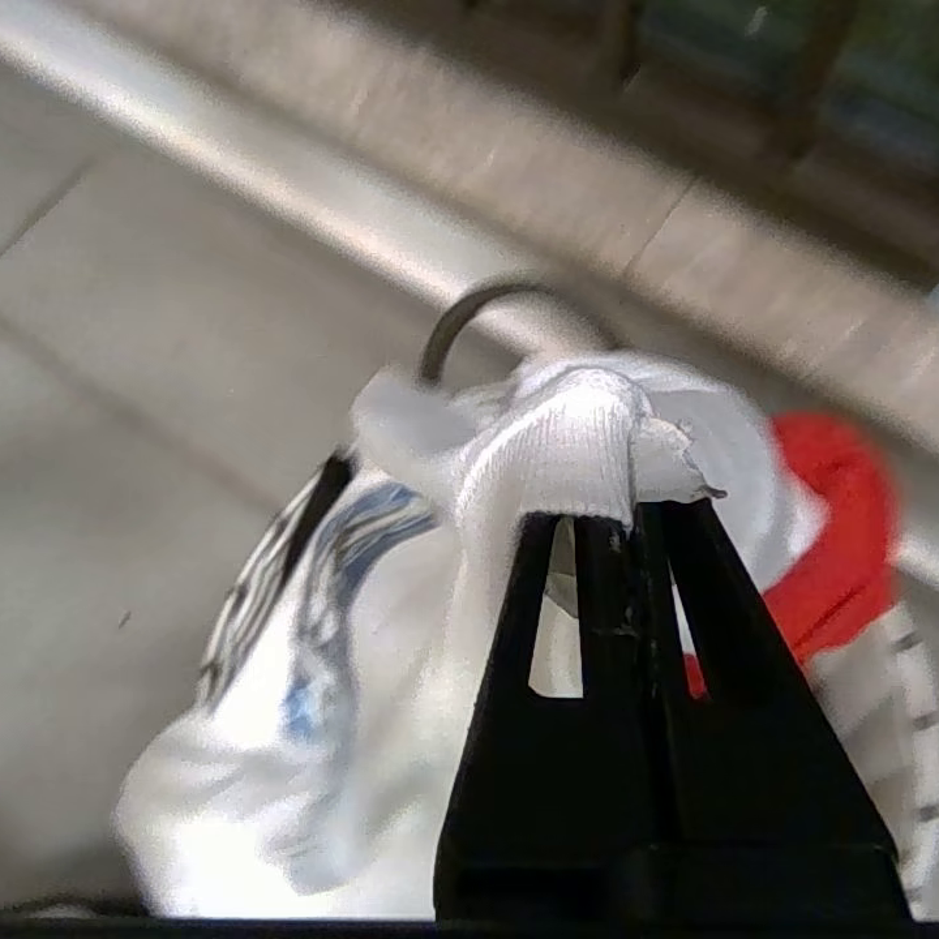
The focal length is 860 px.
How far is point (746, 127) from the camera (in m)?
0.552
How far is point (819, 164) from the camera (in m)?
0.539
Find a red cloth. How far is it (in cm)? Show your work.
Position in the image: (828, 597)
Endpoints: (828, 649), (832, 419)
Apparent size = sqrt((832 - 828)**2 + (649 - 419)**2) = 230 px
True size ~ 11.2 cm
Distance = focal length * true size / apparent size = 860 * 11.2 / 230 = 41.9 cm
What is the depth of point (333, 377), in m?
0.859
